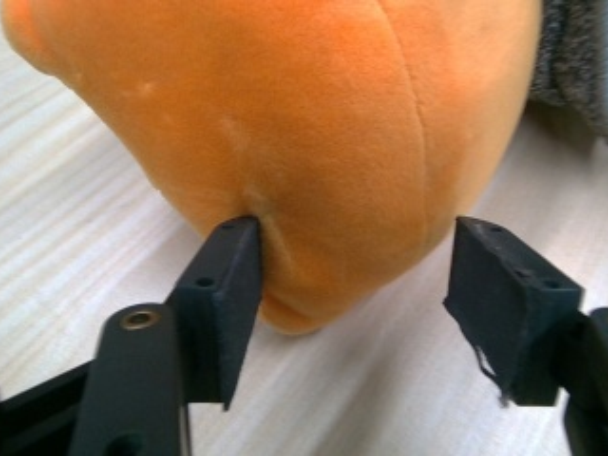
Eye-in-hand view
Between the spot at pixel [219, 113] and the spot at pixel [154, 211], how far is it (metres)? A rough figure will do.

0.08m.

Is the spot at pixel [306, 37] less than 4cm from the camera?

No.

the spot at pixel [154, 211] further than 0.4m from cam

No.

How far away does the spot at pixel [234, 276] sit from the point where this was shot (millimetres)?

73mm.

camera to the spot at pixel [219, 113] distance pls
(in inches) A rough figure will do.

3in.

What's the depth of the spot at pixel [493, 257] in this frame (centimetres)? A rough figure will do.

8cm.

